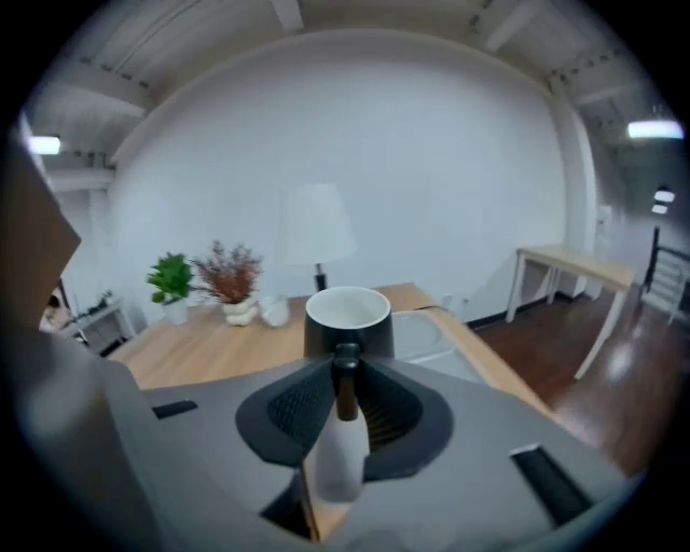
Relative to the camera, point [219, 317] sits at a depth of 0.533 meters.
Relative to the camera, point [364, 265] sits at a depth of 1.017 meters.
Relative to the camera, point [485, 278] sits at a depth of 1.031 meters.
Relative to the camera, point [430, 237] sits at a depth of 0.959 meters.
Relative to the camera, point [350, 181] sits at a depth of 0.892 meters.
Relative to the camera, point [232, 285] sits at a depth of 0.436 meters.
